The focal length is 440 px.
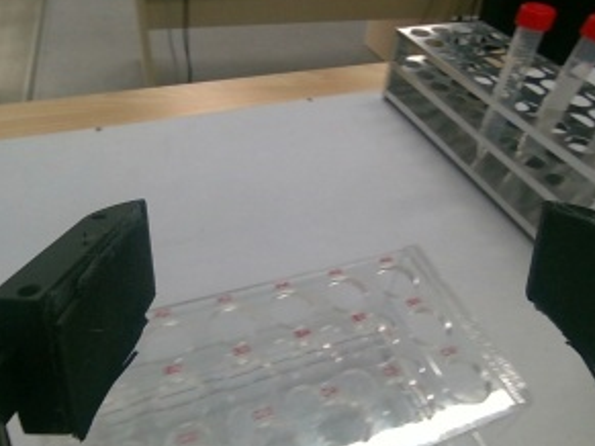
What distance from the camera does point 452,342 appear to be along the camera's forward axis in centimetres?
16.9

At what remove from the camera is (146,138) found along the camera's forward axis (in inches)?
14.50

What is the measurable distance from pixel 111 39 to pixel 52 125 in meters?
2.050

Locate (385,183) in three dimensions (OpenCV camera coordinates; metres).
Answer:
(0.069, -0.032, 0.352)

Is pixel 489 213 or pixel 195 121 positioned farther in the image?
pixel 195 121

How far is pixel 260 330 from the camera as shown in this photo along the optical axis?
0.166 m

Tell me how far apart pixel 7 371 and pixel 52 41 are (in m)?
2.488

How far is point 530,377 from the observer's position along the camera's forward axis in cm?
23.9

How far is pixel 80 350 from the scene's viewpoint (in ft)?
0.217

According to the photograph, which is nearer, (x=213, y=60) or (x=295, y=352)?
(x=295, y=352)

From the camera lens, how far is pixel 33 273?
0.214 feet

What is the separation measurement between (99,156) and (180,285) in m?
0.149

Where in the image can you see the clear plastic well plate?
(311,369)

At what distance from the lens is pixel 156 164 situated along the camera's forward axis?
0.343m

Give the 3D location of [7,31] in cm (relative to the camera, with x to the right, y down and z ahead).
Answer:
(-143.2, -94.3, 212.8)

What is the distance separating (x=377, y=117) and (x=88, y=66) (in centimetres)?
190.1

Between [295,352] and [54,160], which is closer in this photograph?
[295,352]

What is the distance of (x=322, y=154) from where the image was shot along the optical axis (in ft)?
1.221
